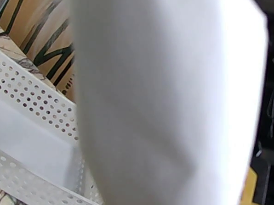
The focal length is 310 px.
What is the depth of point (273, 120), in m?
0.236
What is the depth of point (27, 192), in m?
0.355
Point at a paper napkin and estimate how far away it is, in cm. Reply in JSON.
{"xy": [160, 59], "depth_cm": 5.1}
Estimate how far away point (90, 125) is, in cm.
6.1
